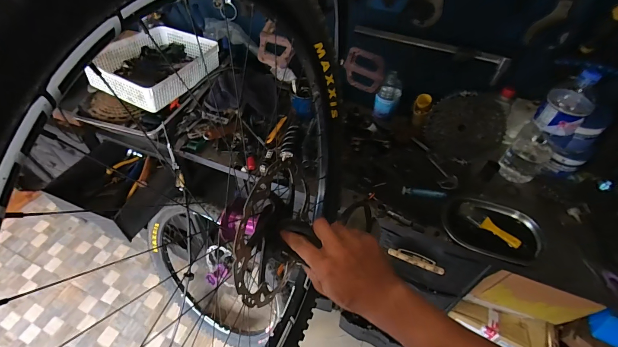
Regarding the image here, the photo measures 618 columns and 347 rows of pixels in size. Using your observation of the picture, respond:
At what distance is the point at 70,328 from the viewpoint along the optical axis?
4.577ft

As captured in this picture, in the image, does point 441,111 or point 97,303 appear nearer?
point 441,111

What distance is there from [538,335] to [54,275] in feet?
6.810

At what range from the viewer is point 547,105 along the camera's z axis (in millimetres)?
680

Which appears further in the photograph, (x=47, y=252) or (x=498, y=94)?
(x=47, y=252)

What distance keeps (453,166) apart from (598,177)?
0.346 metres

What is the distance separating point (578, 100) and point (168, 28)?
1.175 m

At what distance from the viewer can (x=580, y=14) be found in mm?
660

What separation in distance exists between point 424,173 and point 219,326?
105.9cm

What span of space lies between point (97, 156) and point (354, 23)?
0.991 metres

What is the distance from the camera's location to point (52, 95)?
18.0cm

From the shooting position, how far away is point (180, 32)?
1045 mm

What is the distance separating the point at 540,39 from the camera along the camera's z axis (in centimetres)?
69.8

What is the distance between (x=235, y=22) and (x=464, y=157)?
2.631ft

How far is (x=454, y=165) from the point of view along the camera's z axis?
84.8 cm

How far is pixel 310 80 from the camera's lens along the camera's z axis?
56.1cm

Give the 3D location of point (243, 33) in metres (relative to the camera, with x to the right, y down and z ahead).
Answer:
(-0.206, -0.446, 0.970)

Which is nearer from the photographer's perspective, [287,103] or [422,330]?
[422,330]

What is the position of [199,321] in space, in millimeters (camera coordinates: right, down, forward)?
(-481, 652, 1343)

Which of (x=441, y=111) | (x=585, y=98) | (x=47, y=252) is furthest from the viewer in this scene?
(x=47, y=252)

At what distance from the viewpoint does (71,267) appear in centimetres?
155.9

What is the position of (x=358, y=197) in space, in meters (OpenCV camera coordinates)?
(0.128, 0.060, 0.785)

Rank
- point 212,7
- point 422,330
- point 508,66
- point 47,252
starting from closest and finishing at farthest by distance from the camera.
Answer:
point 422,330 < point 508,66 < point 212,7 < point 47,252
